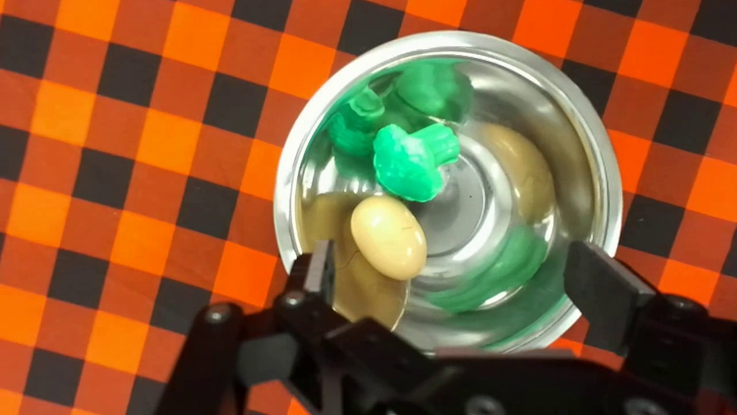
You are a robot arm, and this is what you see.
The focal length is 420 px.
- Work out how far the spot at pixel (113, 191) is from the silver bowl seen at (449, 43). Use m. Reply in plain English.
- The spot at pixel (113, 191) and the silver bowl seen at (449, 43) are 0.271 m apart.
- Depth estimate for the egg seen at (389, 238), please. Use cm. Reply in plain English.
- The estimated depth of the egg seen at (389, 238) from the camera is 27.1 cm.
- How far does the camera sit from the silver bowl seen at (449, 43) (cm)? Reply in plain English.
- The distance between the lens and the silver bowl seen at (449, 43) is 24.7 cm.
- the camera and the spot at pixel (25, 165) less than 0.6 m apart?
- Yes.
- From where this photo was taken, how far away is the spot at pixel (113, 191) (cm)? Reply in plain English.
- Along the camera's viewing axis, the spot at pixel (113, 191) is 32.7 cm out.
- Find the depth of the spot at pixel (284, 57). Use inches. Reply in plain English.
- The spot at pixel (284, 57) lies at roughly 12.5 in from the camera.
